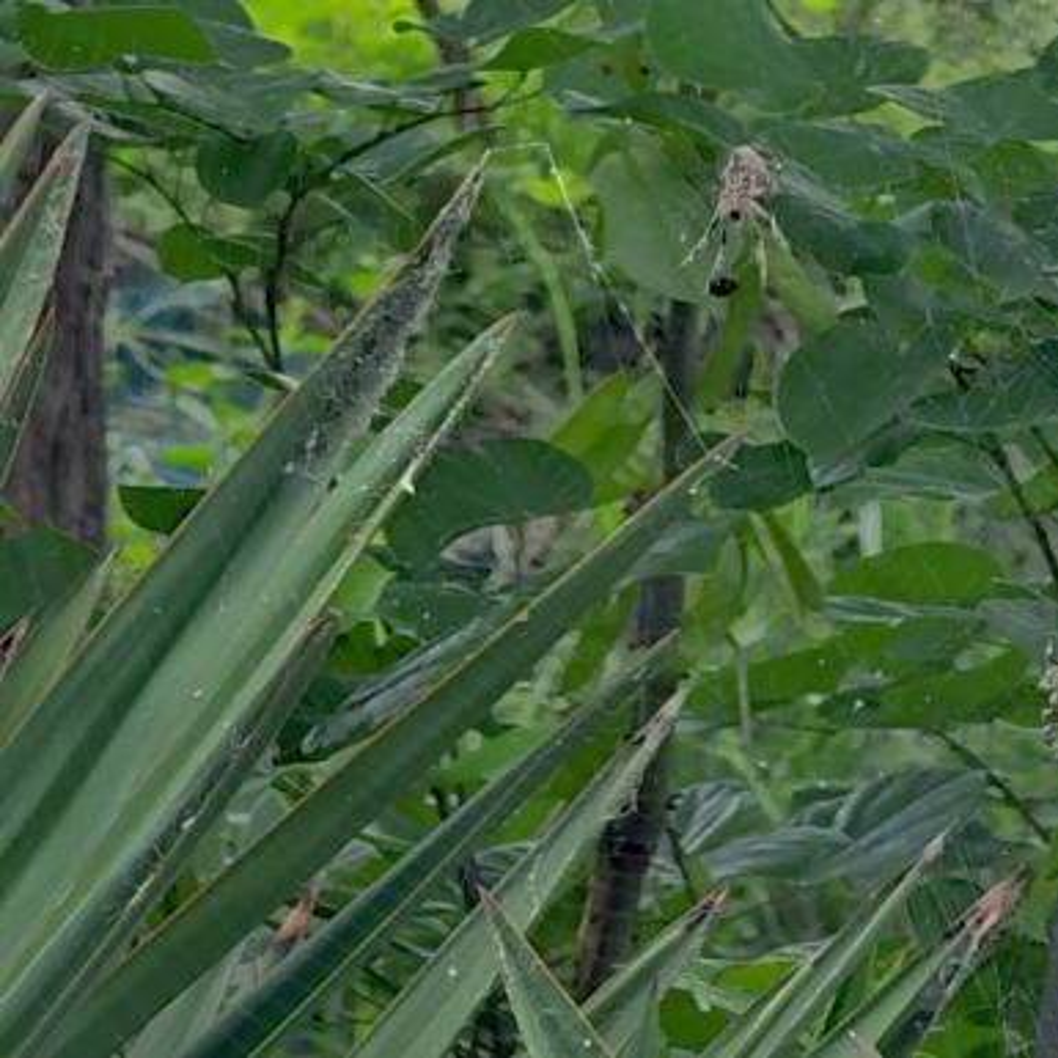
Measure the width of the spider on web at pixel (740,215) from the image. Around 0.02 meters.
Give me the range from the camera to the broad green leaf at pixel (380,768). Around 1.20 meters.
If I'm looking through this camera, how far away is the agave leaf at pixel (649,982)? Around 1.32 meters.
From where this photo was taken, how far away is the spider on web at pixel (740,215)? Around 1.54 meters.
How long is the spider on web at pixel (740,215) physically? Around 0.05 meters.
